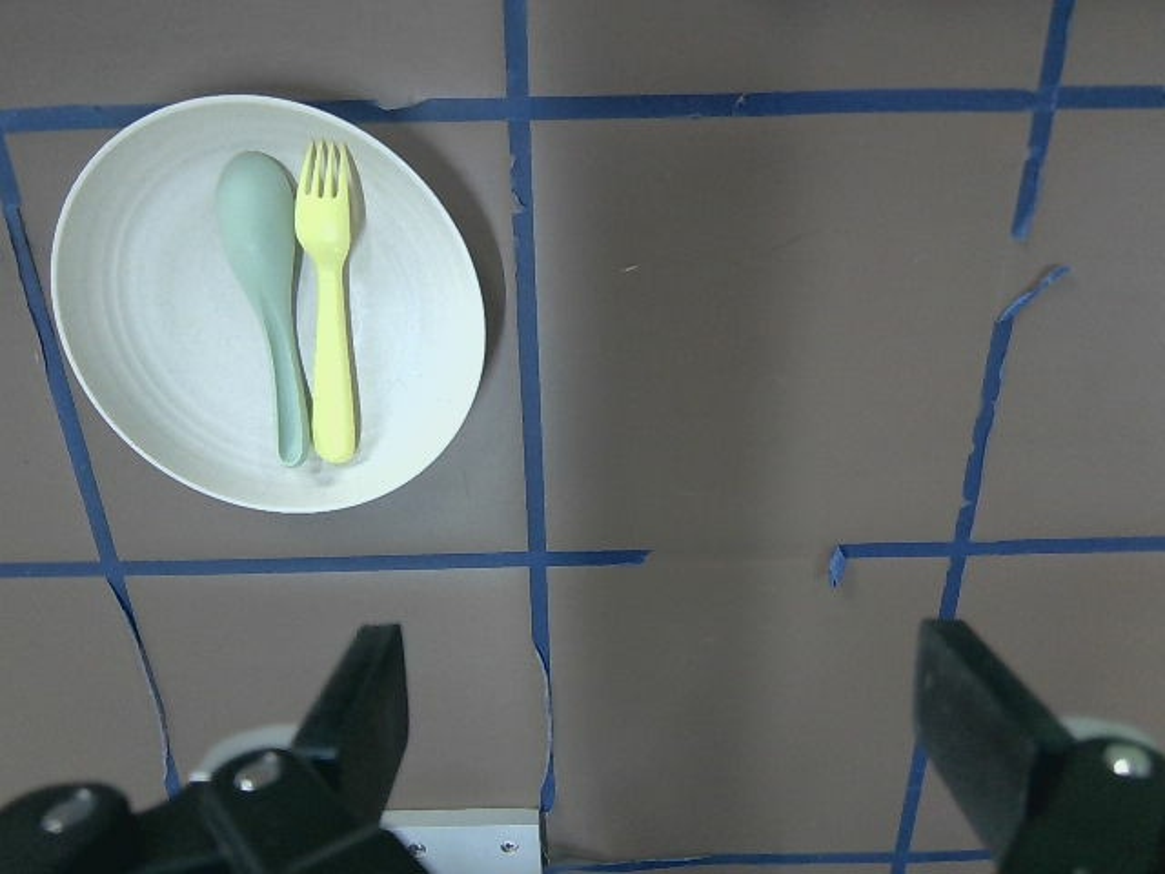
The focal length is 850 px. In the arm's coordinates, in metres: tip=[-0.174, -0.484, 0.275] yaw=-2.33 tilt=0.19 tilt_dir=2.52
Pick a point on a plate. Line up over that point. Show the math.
Plate: pixel (159, 332)
Going straight down, the gripper lands at: (617, 294)
Offset right in the image ≈ -0.227 m
Offset up in the image ≈ -0.012 m
Image right, in the arm's axes = (cos(yaw), sin(yaw)) = (cos(-2.33), sin(-2.33)) = (-0.688, -0.725)
Image up, in the arm's axes = (-sin(yaw), cos(yaw)) = (0.725, -0.688)
Move = offset right · image right + offset up · image up = -0.227 · (-0.688, -0.725) + (-0.012) · (0.725, -0.688) = (0.147, 0.173) m
Goal = tip + move = (-0.174, -0.484) + (0.147, 0.173) = (-0.027, -0.311) m
Distance to move = √(0.147² + 0.173²) = 0.227 m
Lined up to begin with (within 0.02 m)? 0.227 ≥ 0.02, so no
